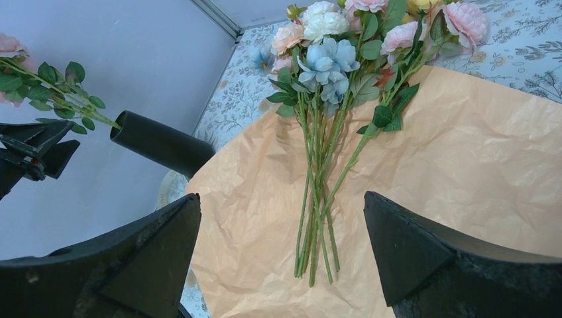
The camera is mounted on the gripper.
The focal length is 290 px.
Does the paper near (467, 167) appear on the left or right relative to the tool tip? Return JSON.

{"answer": "right"}

